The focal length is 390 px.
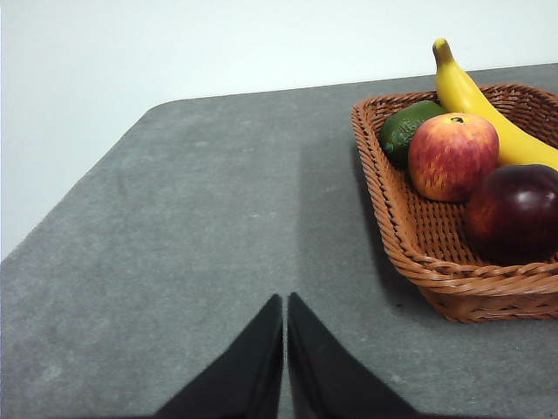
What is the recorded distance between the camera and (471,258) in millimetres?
283

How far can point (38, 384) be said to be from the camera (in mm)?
246

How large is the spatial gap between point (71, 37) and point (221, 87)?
264 mm

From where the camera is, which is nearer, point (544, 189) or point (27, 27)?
point (544, 189)

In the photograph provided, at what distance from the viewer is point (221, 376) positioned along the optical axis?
7.8 centimetres

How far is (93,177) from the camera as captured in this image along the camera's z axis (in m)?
0.486

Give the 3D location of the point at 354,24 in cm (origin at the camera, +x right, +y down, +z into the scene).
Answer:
(11.2, -30.4, 64.9)

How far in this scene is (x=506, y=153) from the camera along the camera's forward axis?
33.7 cm

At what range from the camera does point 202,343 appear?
25.9 centimetres

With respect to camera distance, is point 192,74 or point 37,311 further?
point 192,74

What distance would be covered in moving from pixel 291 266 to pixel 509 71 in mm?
580

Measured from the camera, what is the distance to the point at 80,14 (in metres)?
0.658

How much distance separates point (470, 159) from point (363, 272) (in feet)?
0.394

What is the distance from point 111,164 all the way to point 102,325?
11.38 inches

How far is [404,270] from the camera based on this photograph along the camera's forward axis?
0.214 metres

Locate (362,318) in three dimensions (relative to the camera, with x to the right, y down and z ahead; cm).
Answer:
(5.1, 7.1, 26.2)

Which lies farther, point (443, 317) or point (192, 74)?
point (192, 74)
